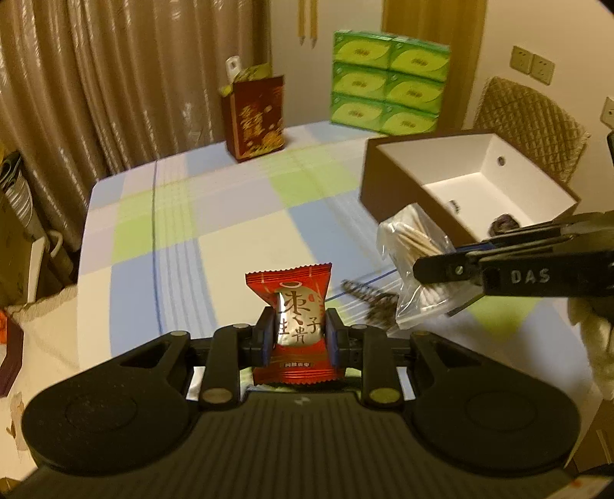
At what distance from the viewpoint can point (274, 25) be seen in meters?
1.004

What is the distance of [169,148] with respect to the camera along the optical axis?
4.359 ft

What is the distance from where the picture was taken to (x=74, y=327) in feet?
1.829

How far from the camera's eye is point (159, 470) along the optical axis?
35mm

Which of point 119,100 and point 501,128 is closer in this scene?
point 501,128

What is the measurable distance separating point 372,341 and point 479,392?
4.2 centimetres

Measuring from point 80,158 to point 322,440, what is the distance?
1503mm

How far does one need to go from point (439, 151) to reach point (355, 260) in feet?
0.859

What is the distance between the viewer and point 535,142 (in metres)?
0.647

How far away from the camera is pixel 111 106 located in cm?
97.6

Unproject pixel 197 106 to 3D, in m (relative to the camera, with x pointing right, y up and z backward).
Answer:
(-0.520, 0.691, -1.244)

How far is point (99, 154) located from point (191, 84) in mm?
561

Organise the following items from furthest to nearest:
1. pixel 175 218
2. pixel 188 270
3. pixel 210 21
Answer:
pixel 210 21 > pixel 175 218 > pixel 188 270

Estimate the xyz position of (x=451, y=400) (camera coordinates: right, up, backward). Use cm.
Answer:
(3.5, -3.6, -5.4)

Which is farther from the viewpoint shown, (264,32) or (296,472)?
(264,32)

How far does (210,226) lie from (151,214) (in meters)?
0.121

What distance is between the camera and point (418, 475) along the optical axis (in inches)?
1.41

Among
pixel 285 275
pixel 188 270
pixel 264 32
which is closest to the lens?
pixel 285 275

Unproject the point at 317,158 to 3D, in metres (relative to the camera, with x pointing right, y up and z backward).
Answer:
(0.032, 0.175, -0.558)

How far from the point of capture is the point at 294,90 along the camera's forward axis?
3.719 feet

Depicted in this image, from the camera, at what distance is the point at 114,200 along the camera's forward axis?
0.466 m

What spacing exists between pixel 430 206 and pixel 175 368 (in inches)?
11.91

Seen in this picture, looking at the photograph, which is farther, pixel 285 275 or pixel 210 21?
pixel 210 21
